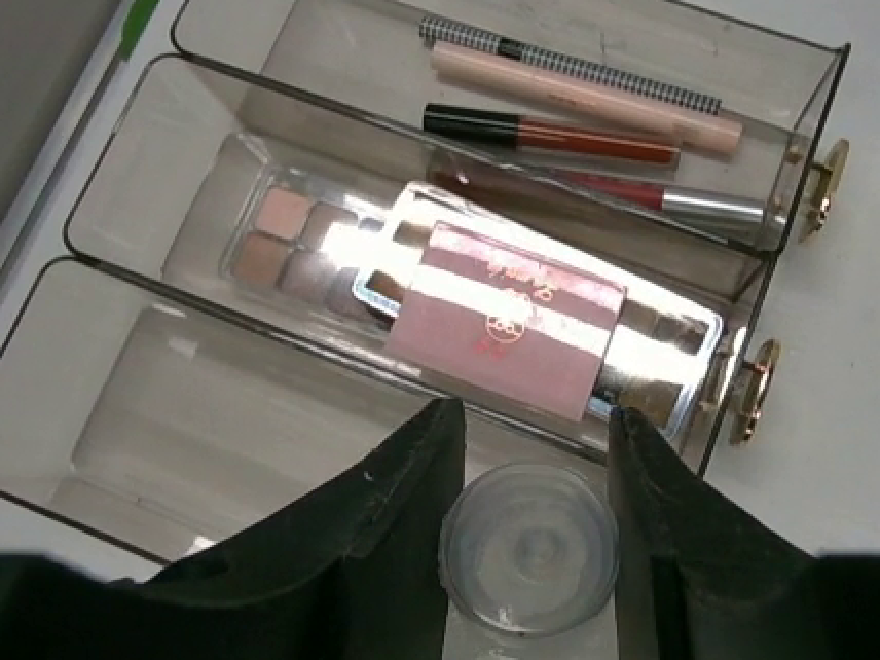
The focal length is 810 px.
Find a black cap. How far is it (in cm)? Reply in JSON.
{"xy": [496, 130], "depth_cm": 31.8}
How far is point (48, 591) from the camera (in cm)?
3.9
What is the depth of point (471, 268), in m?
0.280
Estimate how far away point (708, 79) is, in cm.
31.4
